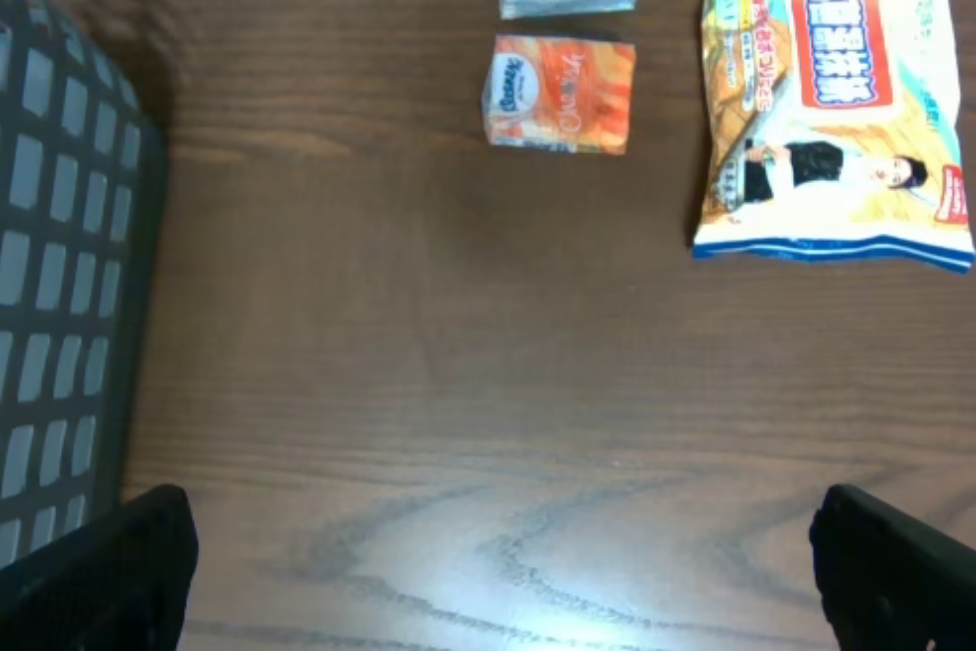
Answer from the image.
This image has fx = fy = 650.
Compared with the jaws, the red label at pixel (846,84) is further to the right in the image.
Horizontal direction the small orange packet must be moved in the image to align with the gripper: left.
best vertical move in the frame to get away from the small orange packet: down
